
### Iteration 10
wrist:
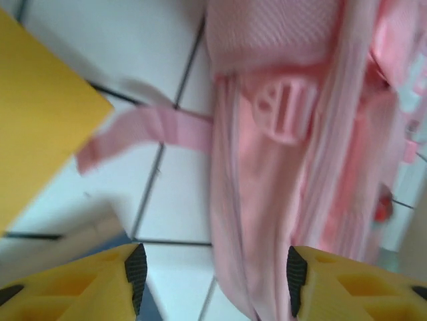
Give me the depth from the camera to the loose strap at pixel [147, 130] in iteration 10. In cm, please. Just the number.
18.5

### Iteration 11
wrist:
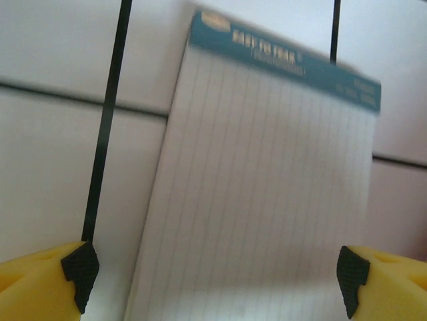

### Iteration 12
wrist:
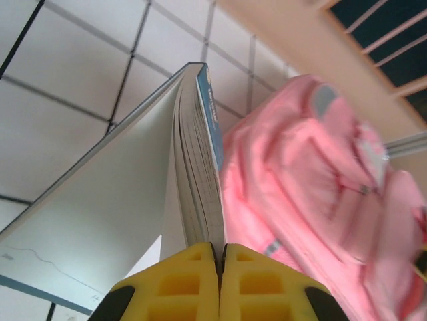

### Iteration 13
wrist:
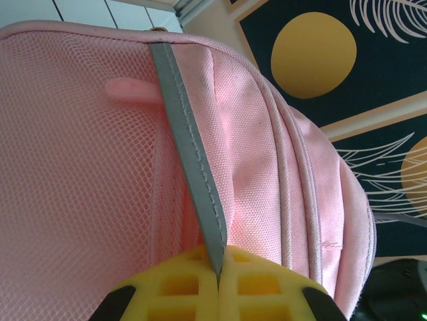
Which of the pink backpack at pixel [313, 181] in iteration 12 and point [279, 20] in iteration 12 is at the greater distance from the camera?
point [279, 20] in iteration 12
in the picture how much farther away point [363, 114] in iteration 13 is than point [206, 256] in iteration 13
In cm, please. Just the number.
48.3

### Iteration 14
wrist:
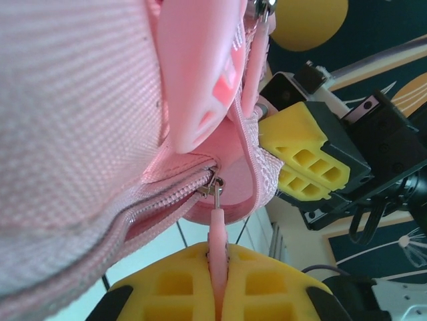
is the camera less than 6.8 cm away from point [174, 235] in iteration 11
no
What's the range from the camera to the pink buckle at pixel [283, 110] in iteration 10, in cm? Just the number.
13.3
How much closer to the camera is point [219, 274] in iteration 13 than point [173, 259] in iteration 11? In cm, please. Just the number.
3.3
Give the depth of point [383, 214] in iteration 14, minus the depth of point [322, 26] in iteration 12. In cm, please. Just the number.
-28.5
